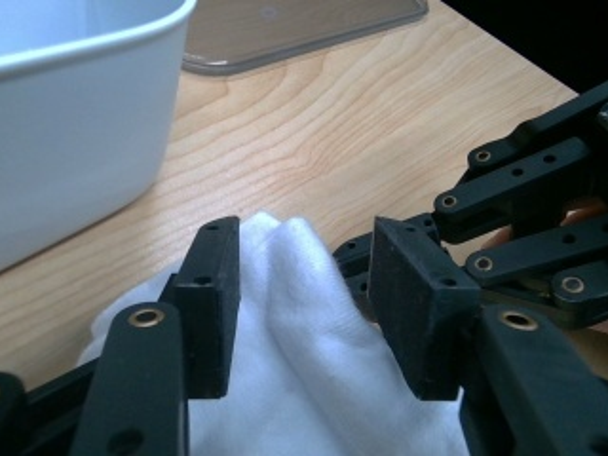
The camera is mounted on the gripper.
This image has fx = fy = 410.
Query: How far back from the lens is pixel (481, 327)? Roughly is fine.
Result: 7 cm
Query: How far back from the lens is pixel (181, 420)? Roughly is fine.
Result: 5 cm
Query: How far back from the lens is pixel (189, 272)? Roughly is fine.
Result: 8 cm
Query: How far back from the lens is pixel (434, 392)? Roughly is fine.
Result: 8 cm
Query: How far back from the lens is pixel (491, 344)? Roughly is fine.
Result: 7 cm
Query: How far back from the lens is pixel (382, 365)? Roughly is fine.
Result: 16 cm
